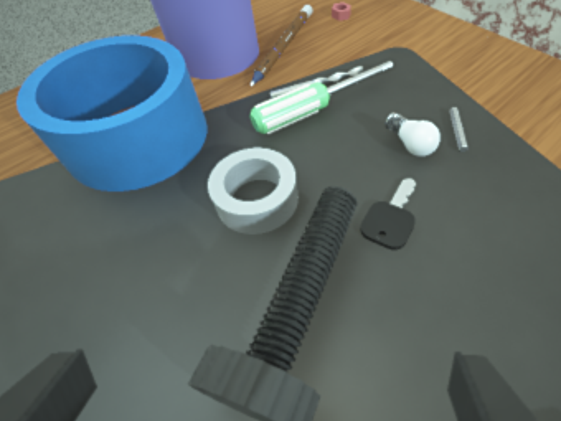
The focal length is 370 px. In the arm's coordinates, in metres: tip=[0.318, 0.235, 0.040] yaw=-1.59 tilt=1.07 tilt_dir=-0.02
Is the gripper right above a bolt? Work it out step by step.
Bolt: at (282, 331)
Spot straight below the gripper: (283, 393)
Offset right in the image: about -0.002 m
Offset up in the image: about 0.025 m
Image right, in the arm's axes = (cos(yaw), sin(yaw)) = (cos(-1.59), sin(-1.59)) = (-0.019, -1.000)
Image up, in the arm's axes = (-sin(yaw), cos(yaw)) = (1.000, -0.019)
Move = offset right * image right + offset up * image up = -0.002 * (-0.019, -1.000) + 0.025 * (1.000, -0.019) = (0.025, 0.002) m
New position = tip + move = (0.318, 0.235) + (0.025, 0.002) = (0.343, 0.237) m
Length of the move = sqrt(0.025^2 + 0.002^2) = 0.025 m
Lined up (within 0.02 m)? 0.025 >= 0.02, so no
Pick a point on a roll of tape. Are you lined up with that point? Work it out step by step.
Roll of tape: at (246, 172)
Spot straight below the gripper: (283, 393)
Offset right in the image: about -0.034 m
Offset up in the image: about 0.129 m
Image right, in the arm's axes = (cos(yaw), sin(yaw)) = (cos(-1.59), sin(-1.59)) = (-0.019, -1.000)
Image up, in the arm's axes = (-sin(yaw), cos(yaw)) = (1.000, -0.019)
Move = offset right * image right + offset up * image up = -0.034 * (-0.019, -1.000) + 0.129 * (1.000, -0.019) = (0.130, 0.032) m
New position = tip + move = (0.318, 0.235) + (0.130, 0.032) = (0.448, 0.267) m
Length of the move = sqrt(0.130^2 + 0.032^2) = 0.134 m
Lined up (within 0.02 m)? 0.134 >= 0.02, so no
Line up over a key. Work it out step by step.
Key: at (390, 220)
Spot straight below the gripper: (283, 393)
Offset right in the image: about 0.050 m
Offset up in the image: about 0.096 m
Image right, in the arm's axes = (cos(yaw), sin(yaw)) = (cos(-1.59), sin(-1.59)) = (-0.019, -1.000)
Image up, in the arm's axes = (-sin(yaw), cos(yaw)) = (1.000, -0.019)
Move = offset right * image right + offset up * image up = 0.050 * (-0.019, -1.000) + 0.096 * (1.000, -0.019) = (0.095, -0.052) m
New position = tip + move = (0.318, 0.235) + (0.095, -0.052) = (0.413, 0.183) m
Length of the move = sqrt(0.095^2 + (-0.052)^2) = 0.108 m
Lined up already (within 0.02 m)? 0.108 >= 0.02, so no
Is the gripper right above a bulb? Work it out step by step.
Bulb: at (414, 134)
Spot straight below the gripper: (283, 393)
Offset right in the image: about 0.068 m
Offset up in the image: about 0.149 m
Image right, in the arm's axes = (cos(yaw), sin(yaw)) = (cos(-1.59), sin(-1.59)) = (-0.019, -1.000)
Image up, in the arm's axes = (-sin(yaw), cos(yaw)) = (1.000, -0.019)
Move = offset right * image right + offset up * image up = 0.068 * (-0.019, -1.000) + 0.149 * (1.000, -0.019) = (0.148, -0.071) m
New position = tip + move = (0.318, 0.235) + (0.148, -0.071) = (0.466, 0.164) m
Length of the move = sqrt(0.148^2 + (-0.071)^2) = 0.164 m
Lined up (within 0.02 m)? 0.164 >= 0.02, so no
